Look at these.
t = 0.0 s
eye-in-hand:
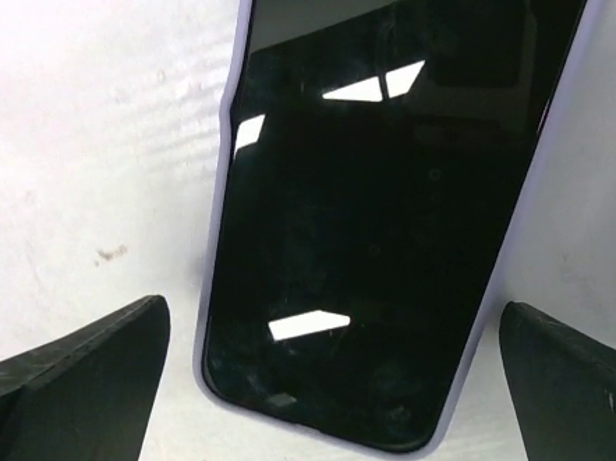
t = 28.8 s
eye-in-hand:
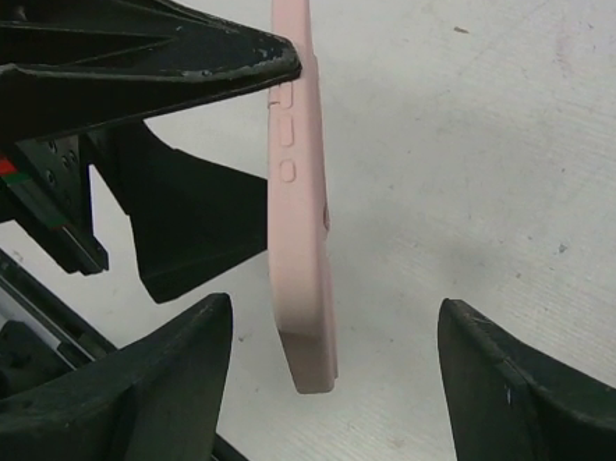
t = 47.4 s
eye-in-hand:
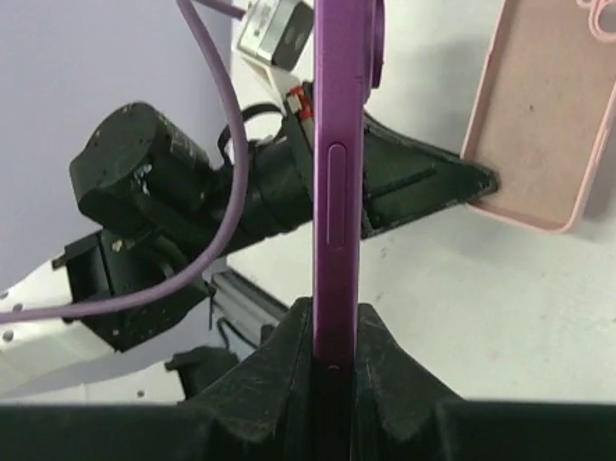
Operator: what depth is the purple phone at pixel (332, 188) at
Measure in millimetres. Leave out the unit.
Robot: 96
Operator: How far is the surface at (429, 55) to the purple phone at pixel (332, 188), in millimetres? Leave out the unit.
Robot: 353
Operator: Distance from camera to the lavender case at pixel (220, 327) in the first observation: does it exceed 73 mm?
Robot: yes
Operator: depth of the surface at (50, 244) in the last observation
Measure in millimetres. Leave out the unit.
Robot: 731
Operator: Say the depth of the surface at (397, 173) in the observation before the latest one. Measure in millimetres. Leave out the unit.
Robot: 391
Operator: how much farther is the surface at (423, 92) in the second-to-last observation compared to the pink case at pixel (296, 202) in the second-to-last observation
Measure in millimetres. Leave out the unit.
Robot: 268
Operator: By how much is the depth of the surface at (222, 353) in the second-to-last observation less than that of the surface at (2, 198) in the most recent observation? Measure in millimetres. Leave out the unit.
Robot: 553
